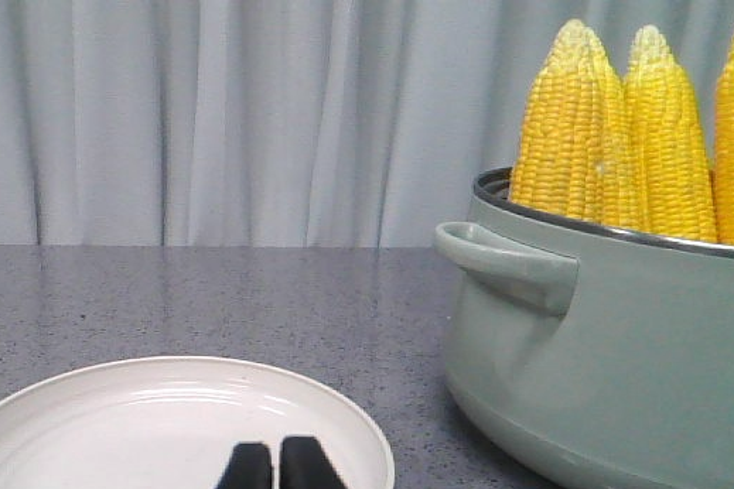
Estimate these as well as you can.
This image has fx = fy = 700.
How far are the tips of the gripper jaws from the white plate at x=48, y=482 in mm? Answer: 234 millimeters in a straight line.
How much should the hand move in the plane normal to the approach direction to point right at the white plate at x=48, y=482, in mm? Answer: Go 99 millimeters left and 122 millimeters down.
